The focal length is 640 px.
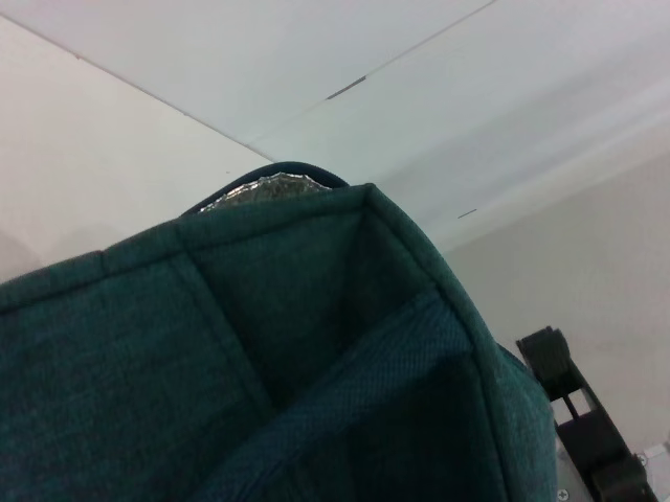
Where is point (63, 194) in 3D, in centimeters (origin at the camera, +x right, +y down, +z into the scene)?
(-14.9, -3.4, 36.1)

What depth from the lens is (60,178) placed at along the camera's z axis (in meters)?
0.36

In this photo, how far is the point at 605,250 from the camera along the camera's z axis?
148.5cm

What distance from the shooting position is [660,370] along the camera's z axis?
4.898 feet

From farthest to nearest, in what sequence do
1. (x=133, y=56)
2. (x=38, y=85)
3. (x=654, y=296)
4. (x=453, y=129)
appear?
(x=654, y=296) → (x=453, y=129) → (x=133, y=56) → (x=38, y=85)

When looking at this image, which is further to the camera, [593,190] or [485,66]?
[593,190]

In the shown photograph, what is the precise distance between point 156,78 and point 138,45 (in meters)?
0.04

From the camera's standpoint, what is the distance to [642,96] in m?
0.98

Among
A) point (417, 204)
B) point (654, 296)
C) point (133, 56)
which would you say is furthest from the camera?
point (654, 296)

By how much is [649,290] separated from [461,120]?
0.93 m

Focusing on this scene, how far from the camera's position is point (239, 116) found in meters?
0.58

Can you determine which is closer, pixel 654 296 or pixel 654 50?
pixel 654 50

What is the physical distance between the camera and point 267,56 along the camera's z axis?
0.51 meters

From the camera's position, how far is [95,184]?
39.2 centimetres

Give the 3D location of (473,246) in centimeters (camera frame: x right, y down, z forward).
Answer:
(34.7, -1.9, 152.5)

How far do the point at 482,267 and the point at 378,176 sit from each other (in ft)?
2.40

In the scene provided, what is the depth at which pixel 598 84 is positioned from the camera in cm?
85.9

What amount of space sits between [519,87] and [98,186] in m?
0.55

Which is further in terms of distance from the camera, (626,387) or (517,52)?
(626,387)

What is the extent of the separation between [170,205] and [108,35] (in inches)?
4.74

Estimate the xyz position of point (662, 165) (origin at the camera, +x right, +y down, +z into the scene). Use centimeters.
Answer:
(75.9, -20.2, 146.6)

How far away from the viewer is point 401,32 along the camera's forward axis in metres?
0.55

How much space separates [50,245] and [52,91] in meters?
0.11
